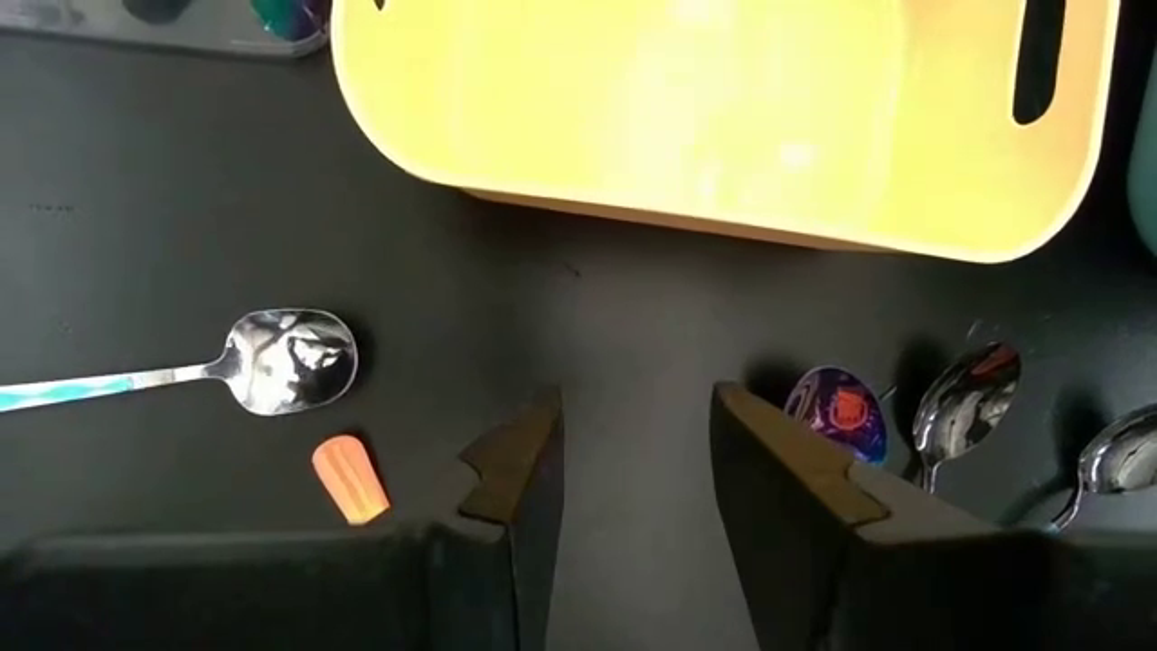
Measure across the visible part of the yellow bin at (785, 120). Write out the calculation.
Real span ≈ 19.4 cm
Edges: (364, 131), (1100, 131)
Span in pixels = 1100 − 364 = 736 px
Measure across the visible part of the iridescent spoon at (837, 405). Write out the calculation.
Real span ≈ 3.7 cm
Edges: (799, 382), (884, 434)
Span in pixels = √((884 − 799)² + (434 − 382)²) = 100 px
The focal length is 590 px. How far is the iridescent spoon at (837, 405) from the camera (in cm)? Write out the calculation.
Depth = focal length × real span ÷ span in pixels = 590 × 3.7 ÷ 100 = 21.8 cm
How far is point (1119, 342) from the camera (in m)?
0.249
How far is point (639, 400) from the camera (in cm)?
22.8
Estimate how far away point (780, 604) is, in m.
0.078
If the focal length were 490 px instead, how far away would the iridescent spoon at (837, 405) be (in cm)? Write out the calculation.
Depth = focal length × real span ÷ span in pixels = 490 × 3.7 ÷ 100 = 18.1 cm
